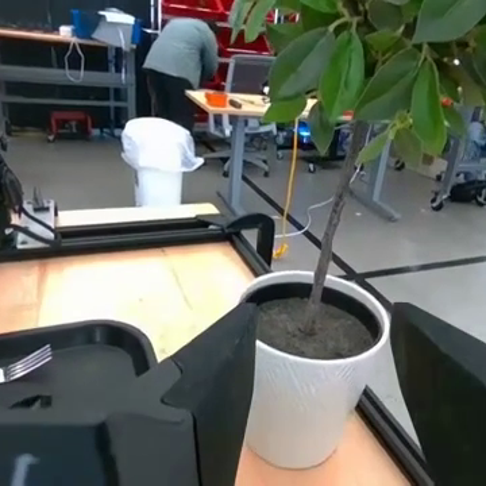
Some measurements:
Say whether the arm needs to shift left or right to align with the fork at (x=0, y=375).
Pretty sure it's left.
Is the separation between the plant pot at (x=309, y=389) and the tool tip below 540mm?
Yes.
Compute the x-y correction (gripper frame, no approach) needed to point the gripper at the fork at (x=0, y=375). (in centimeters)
Move 29.1cm left and 21.9cm down.
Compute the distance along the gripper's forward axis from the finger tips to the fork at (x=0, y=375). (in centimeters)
About 26.3cm, forward only.
